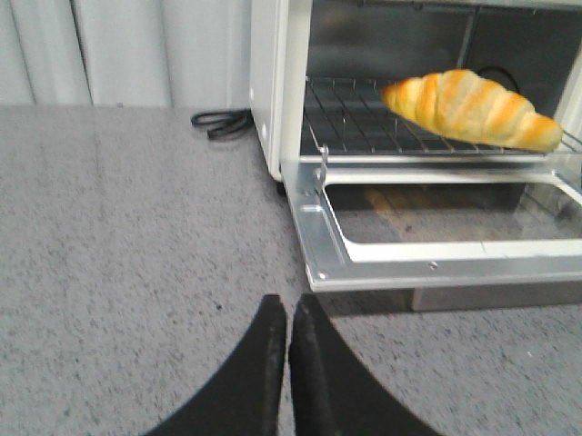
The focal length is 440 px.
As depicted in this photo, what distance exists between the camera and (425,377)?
26.0 centimetres

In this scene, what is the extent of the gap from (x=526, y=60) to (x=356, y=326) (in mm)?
375

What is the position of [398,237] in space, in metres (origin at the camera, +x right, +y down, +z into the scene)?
(0.091, 0.034, 0.380)

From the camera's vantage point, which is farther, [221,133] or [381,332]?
[221,133]

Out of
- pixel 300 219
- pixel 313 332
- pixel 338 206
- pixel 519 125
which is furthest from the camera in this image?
pixel 338 206

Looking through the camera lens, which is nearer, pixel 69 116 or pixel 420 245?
pixel 420 245

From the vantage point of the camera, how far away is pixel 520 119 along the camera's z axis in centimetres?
36.9

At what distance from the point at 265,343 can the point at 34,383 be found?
0.714ft

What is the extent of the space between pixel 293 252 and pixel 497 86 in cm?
22.3

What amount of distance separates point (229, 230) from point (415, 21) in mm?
387

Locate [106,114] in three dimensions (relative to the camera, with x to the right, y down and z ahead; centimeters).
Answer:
(-24.8, -11.2, 60.2)

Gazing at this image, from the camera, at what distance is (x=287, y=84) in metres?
0.367

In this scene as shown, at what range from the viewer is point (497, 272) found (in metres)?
0.296

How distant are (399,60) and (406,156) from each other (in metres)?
0.226

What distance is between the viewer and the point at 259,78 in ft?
1.523

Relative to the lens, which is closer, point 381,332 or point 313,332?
point 313,332

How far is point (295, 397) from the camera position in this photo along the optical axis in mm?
94

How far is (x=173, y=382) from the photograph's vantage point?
0.806 feet

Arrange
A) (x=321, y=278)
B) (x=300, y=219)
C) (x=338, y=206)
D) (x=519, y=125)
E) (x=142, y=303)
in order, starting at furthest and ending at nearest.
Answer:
(x=338, y=206), (x=519, y=125), (x=300, y=219), (x=142, y=303), (x=321, y=278)

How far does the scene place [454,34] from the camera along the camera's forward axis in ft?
1.937

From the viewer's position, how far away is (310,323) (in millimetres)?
92

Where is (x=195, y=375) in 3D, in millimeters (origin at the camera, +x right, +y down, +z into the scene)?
(-54, 99, 251)

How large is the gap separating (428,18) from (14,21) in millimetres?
524
